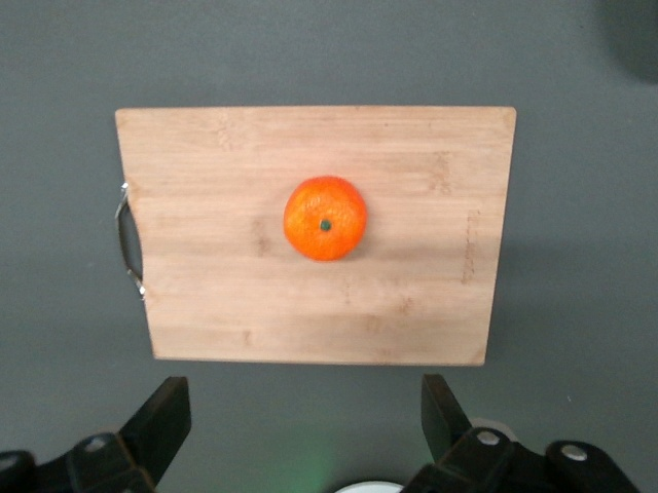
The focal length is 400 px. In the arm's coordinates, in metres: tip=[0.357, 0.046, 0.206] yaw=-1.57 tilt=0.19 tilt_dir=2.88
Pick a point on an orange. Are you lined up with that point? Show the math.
Orange: pixel (325, 215)
Spot straight below the gripper: (332, 254)
Offset right in the picture ≈ -0.001 m
Offset up in the picture ≈ 0.050 m
Picture right, in the arm's axes = (cos(yaw), sin(yaw)) = (cos(-1.57), sin(-1.57)) = (0.001, -1.000)
Picture up, in the arm's axes = (-sin(yaw), cos(yaw)) = (1.000, 0.001)
Move = offset right × picture right + offset up × picture up = -0.001 × (0.001, -1.000) + 0.050 × (1.000, 0.001) = (0.050, 0.001) m
Goal = tip + move = (0.357, 0.046) + (0.050, 0.001) = (0.407, 0.047) m
Length of the move = √(0.050² + 0.001²) = 0.050 m
Lined up (within 0.02 m)? 0.050 ≥ 0.02, so no
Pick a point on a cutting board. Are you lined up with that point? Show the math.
Cutting board: pixel (213, 174)
Spot straight below the gripper: (332, 254)
Offset right in the picture ≈ -0.101 m
Offset up in the picture ≈ 0.077 m
Picture right, in the arm's axes = (cos(yaw), sin(yaw)) = (cos(-1.57), sin(-1.57)) = (0.001, -1.000)
Picture up, in the arm's axes = (-sin(yaw), cos(yaw)) = (1.000, 0.001)
Move = offset right × picture right + offset up × picture up = -0.101 × (0.001, -1.000) + 0.077 × (1.000, 0.001) = (0.077, 0.101) m
Goal = tip + move = (0.357, 0.046) + (0.077, 0.101) = (0.434, 0.147) m
Length of the move = √(0.077² + 0.101²) = 0.127 m
Lined up (within 0.02 m)? 0.127 ≥ 0.02, so no
